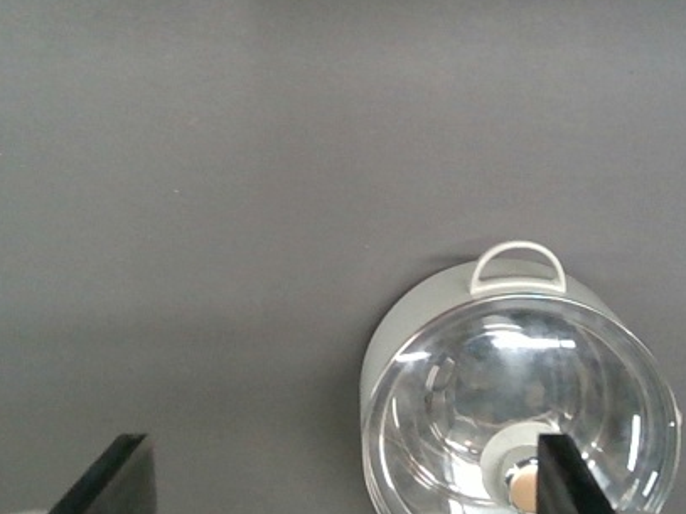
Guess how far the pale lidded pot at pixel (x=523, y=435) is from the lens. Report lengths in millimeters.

457 millimeters

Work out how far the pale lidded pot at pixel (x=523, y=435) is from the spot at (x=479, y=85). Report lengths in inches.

11.8 inches

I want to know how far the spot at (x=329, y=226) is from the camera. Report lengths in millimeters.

600 millimeters

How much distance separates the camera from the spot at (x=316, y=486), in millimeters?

650 millimeters

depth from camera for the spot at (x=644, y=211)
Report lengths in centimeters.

58.5 centimeters

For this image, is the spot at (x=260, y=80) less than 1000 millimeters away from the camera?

yes

